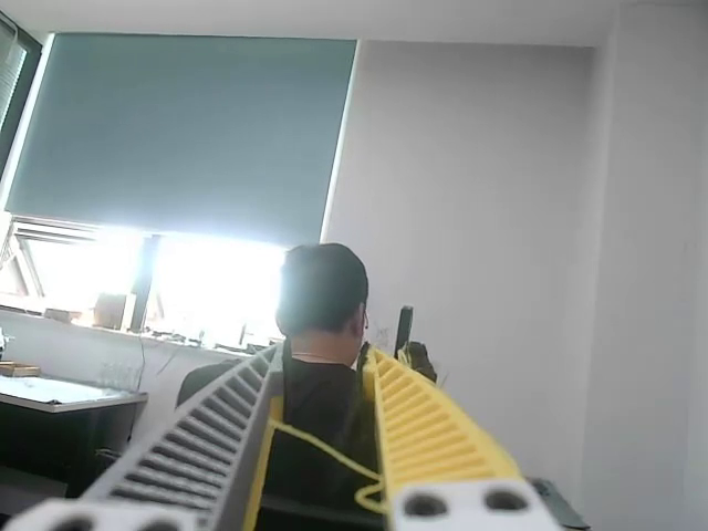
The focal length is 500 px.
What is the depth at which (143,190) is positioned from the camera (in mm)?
2272

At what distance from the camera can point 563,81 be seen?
74.68 inches

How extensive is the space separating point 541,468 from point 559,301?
542 mm

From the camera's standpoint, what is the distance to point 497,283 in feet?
5.829

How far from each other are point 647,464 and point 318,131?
163.3cm

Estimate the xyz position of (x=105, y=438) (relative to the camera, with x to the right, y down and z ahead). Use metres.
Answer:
(-0.907, 0.693, 1.949)

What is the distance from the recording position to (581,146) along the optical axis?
182.2 cm

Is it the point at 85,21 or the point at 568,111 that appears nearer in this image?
the point at 568,111

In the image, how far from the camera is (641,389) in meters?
1.454

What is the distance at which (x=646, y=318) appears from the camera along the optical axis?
1.495 m

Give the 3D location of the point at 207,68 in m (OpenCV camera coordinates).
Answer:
(-0.617, -0.887, 2.340)

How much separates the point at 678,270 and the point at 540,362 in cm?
49.4

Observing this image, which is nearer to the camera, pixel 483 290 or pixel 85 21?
pixel 483 290

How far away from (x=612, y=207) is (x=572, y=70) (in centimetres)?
62.8

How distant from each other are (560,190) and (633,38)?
552 mm

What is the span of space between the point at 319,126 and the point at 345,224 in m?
0.464

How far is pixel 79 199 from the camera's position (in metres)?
2.347

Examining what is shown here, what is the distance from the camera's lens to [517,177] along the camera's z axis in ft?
6.073

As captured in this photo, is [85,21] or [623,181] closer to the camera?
[623,181]

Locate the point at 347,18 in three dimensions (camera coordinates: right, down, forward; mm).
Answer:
(31, -980, 2052)

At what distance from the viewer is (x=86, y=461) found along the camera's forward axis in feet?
6.088
